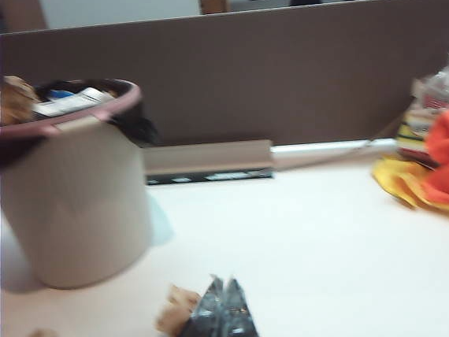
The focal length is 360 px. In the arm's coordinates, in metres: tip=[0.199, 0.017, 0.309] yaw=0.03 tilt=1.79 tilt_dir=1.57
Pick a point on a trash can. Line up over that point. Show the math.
Trash can: pixel (75, 196)
Spot straight below the gripper: below the image
Error right in the image ≈ -0.250 m
Error up in the image ≈ 0.340 m
Image right, in the arm's axes = (cos(yaw), sin(yaw)) = (cos(0.03), sin(0.03)) = (1.000, 0.030)
Image up, in the arm's axes = (-sin(yaw), cos(yaw)) = (-0.030, 1.000)
Move = error right × image right + error up × image up = -0.250 × (1.000, 0.030) + 0.340 × (-0.030, 1.000) = (-0.260, 0.333) m
Goal = tip + move = (0.199, 0.017) + (-0.260, 0.333) = (-0.061, 0.350) m
Distance to move = √((-0.260)² + 0.333²) = 0.422 m
Lined up to begin with (within 0.02 m)? 0.422 ≥ 0.02, so no
